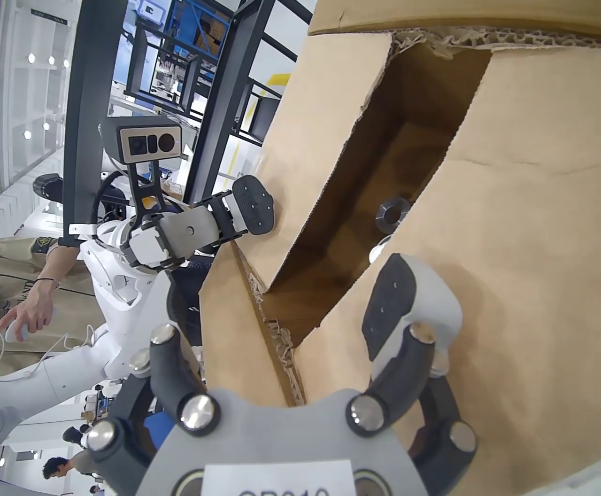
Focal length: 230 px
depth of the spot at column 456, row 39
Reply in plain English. Along the camera's viewing axis, the spot at column 456, row 39 is 10.3 centimetres out.
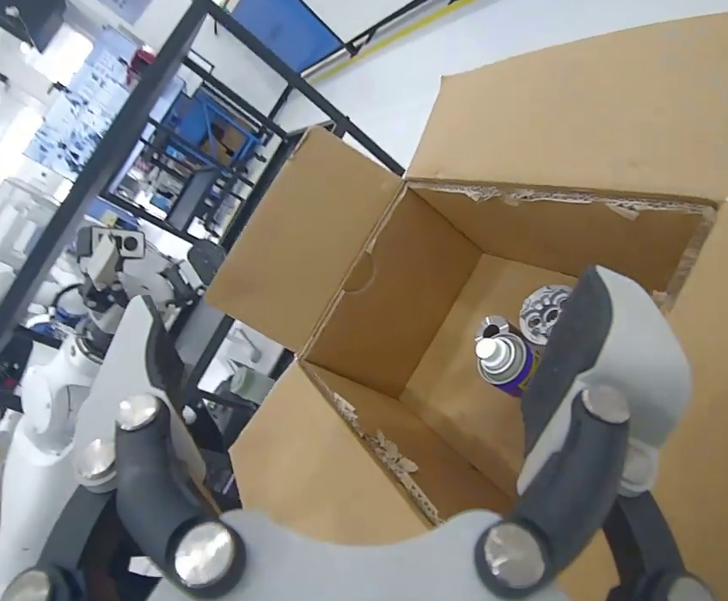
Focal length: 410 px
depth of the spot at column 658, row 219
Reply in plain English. Along the camera's viewing axis, the spot at column 658, row 219 is 23.4 centimetres out.
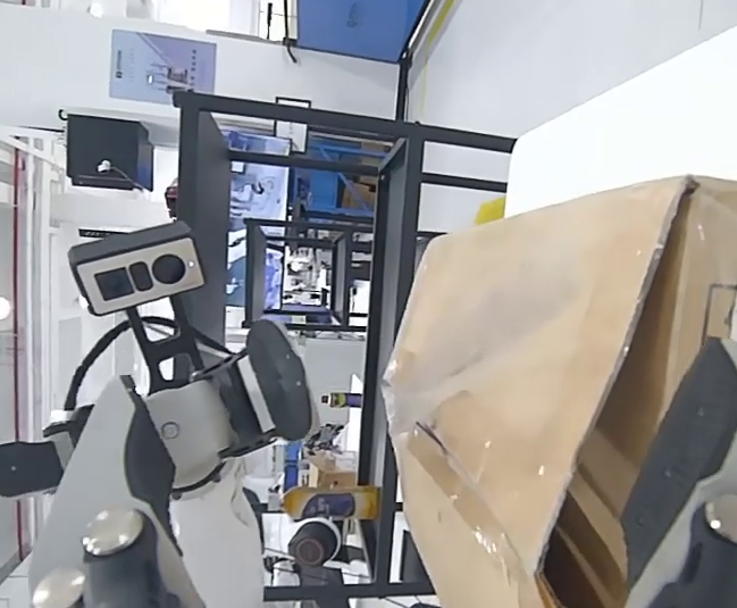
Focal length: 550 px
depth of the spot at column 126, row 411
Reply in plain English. Along the camera's viewing axis, the spot at column 126, row 411 is 10.2 centimetres out.
